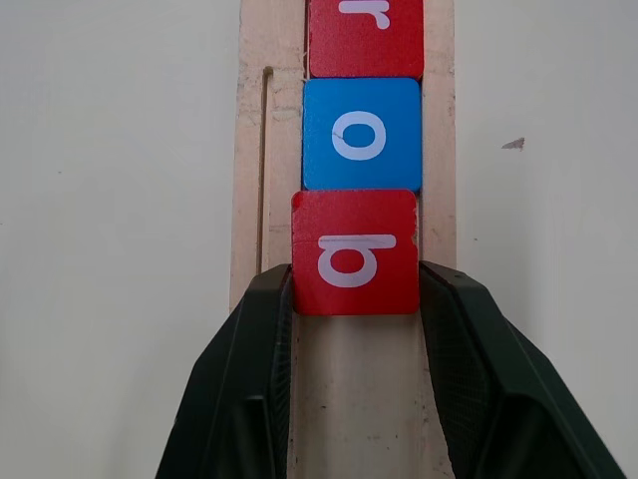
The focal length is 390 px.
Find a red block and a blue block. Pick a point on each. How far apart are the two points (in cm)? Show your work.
Red block: pixel (355, 254), depth ~ 9.4 cm
Blue block: pixel (362, 122), depth ~ 10.6 cm
Offset across the image ~ 3.6 cm
Depth offset = 10.6 - 9.4 = 1.2 cm
Total distance = sqrt(offset across the image**2 + depth offset**2) = sqrt(3.6**2 + 1.2**2) = 3.8 cm
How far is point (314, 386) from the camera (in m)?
0.100
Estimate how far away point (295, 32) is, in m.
0.113
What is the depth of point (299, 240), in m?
0.095
